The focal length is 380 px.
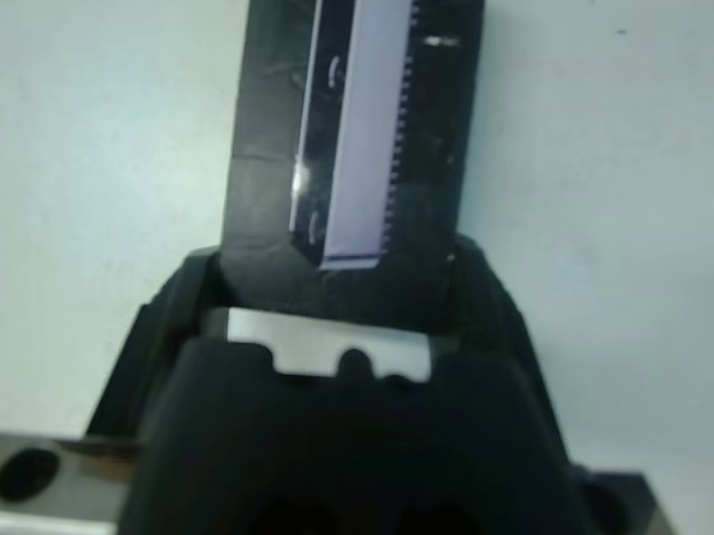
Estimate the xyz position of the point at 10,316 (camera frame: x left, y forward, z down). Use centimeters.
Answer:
(14.0, 14.1, 2.0)

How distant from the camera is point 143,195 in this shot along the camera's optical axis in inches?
5.58

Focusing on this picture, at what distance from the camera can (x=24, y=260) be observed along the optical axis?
0.141 metres

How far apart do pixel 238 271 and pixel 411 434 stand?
6.1cm

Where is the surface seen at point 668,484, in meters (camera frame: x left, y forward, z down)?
(-0.117, 0.144, 0.081)

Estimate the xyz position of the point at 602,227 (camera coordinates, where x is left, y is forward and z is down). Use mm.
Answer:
(-87, 141, -14)

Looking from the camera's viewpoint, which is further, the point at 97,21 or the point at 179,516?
the point at 97,21

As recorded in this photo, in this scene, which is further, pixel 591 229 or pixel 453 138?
pixel 591 229

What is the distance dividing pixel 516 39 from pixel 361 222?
102 millimetres

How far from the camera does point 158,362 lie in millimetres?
66

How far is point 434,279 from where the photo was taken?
0.301ft

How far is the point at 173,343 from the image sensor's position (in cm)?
7.0

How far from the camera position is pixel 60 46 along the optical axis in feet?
0.462

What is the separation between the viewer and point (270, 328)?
134 millimetres

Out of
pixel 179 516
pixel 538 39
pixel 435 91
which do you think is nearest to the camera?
pixel 179 516

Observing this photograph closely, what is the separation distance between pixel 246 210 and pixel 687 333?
0.521 ft

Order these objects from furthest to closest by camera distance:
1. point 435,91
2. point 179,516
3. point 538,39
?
1. point 538,39
2. point 435,91
3. point 179,516

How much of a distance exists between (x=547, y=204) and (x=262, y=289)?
0.107 meters

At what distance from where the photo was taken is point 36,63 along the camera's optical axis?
0.461ft

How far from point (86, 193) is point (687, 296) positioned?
0.228 meters

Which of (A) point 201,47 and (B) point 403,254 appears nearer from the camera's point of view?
(B) point 403,254

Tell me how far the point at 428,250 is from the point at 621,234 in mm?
92

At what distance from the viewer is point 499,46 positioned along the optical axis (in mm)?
141
